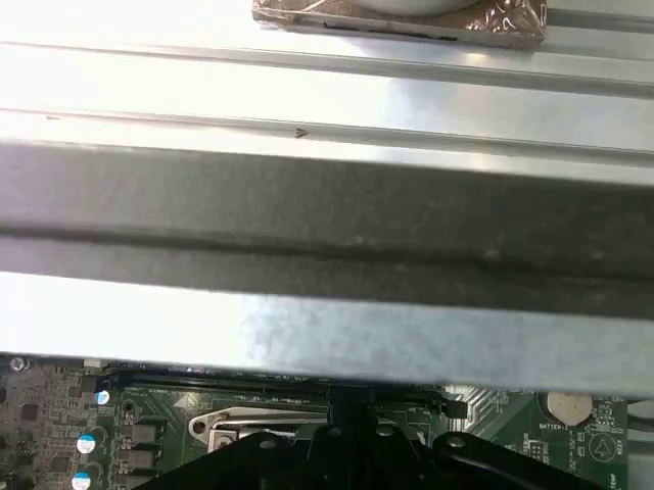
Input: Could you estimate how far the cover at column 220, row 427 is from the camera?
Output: 17.4 cm
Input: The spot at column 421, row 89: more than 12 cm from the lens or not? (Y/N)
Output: Y
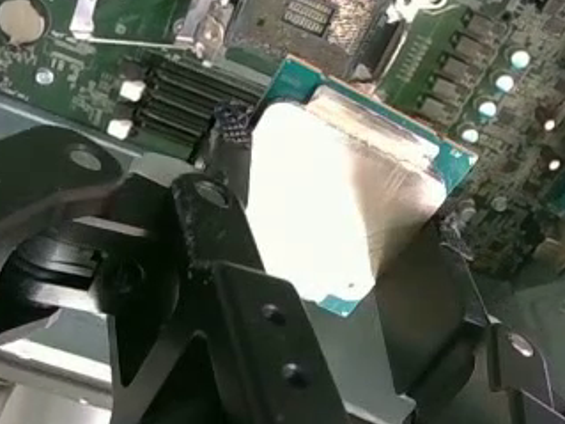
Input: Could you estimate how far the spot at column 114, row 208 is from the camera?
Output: 10.6 cm
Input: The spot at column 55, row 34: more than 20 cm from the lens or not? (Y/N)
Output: Y
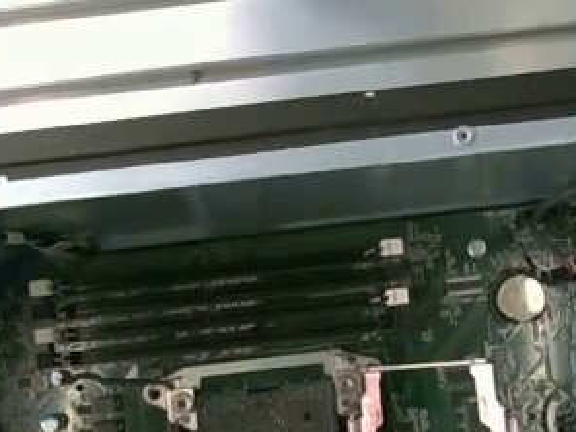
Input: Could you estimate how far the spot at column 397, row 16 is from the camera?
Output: 38.1 cm
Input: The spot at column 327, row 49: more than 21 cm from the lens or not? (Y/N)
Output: Y
